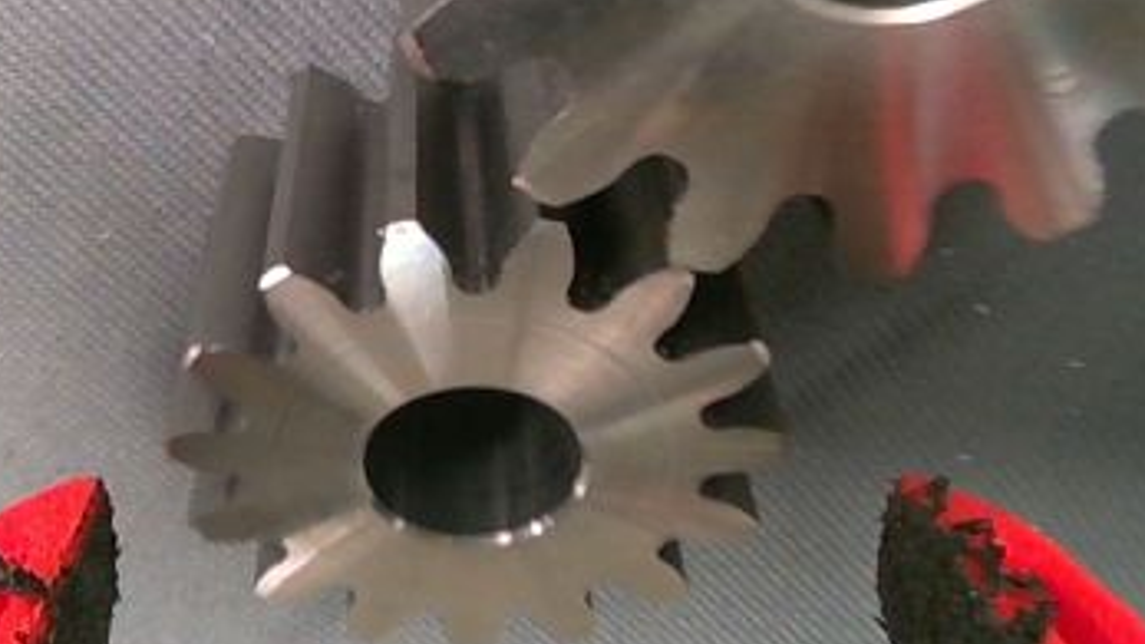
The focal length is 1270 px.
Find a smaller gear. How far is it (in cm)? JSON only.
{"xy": [473, 417], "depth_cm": 9.3}
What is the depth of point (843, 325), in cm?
11.0
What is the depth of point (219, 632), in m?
0.14
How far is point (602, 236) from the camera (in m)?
0.08
